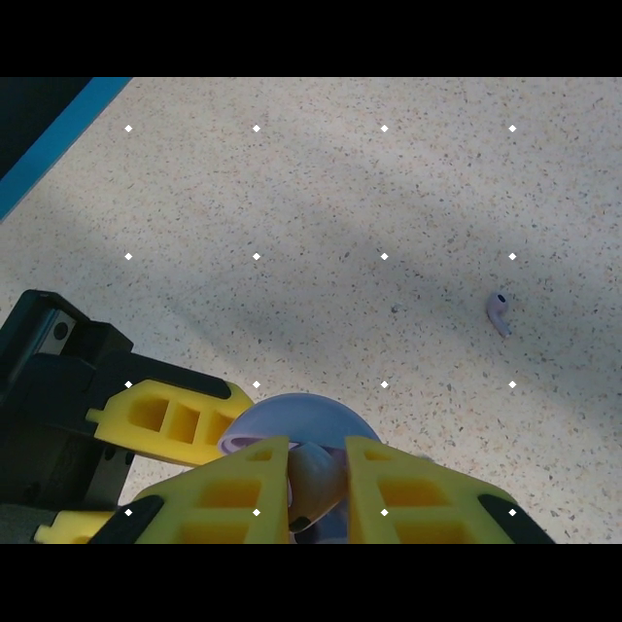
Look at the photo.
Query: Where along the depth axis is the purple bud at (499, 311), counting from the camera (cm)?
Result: 27.7 cm
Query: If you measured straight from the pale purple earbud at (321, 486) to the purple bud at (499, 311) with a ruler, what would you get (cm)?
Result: 23.7 cm
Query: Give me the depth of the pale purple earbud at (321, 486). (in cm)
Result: 8.6 cm
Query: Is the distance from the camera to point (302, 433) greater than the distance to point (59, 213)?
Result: no
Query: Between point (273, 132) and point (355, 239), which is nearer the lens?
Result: point (355, 239)
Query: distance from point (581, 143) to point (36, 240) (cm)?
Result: 55.9 cm
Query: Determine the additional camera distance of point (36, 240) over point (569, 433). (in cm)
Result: 19.1 cm
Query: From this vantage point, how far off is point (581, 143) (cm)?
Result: 30.5 cm
